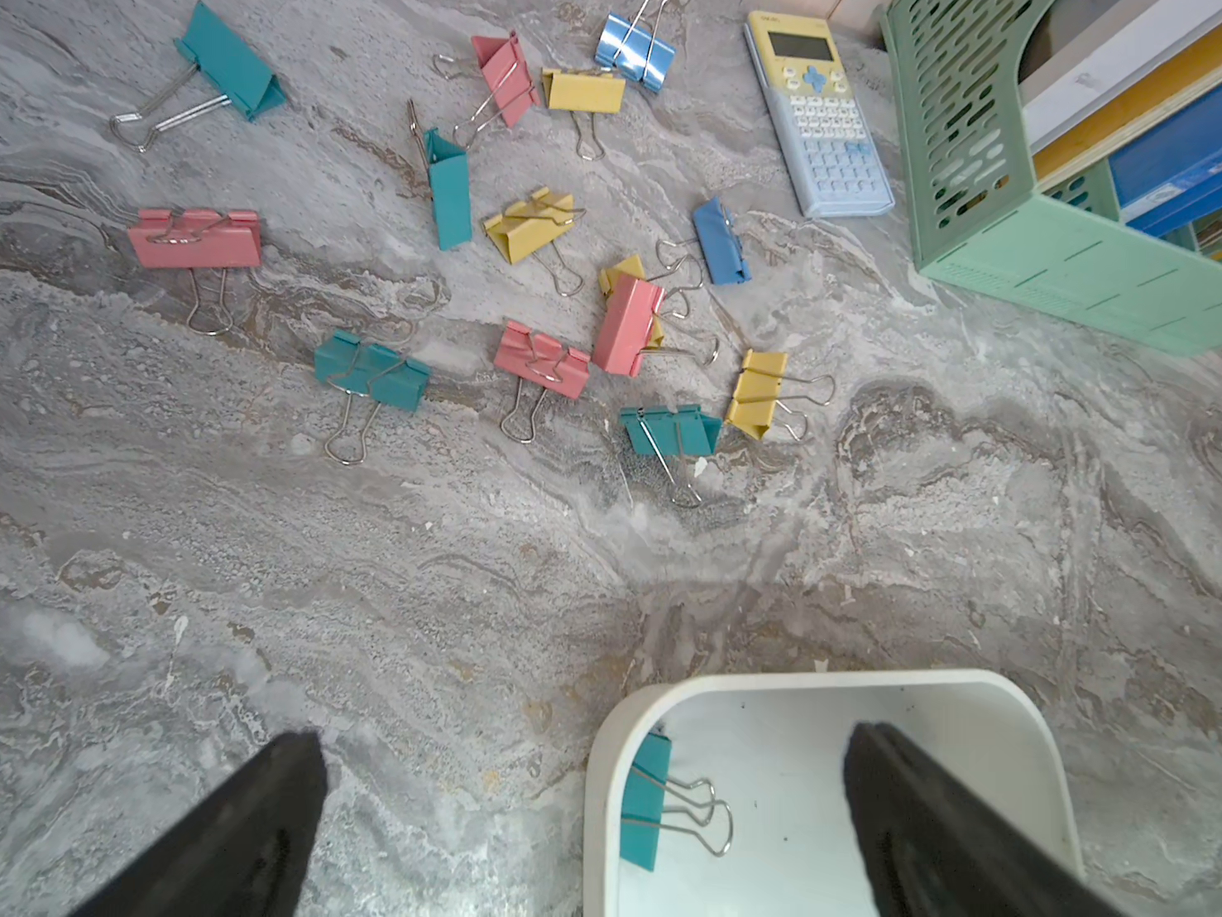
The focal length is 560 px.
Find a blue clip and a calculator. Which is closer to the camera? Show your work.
Blue clip: at (716, 239), depth ≈ 35.7 cm
Calculator: at (832, 160), depth ≈ 40.5 cm
Depths: 35.7 < 40.5
Answer: blue clip
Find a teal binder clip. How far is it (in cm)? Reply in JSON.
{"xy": [220, 56], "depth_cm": 29.2}
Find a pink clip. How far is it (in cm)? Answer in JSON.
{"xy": [634, 304], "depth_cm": 30.6}
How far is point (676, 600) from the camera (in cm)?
30.5
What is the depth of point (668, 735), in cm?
28.4
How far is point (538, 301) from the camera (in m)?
0.33
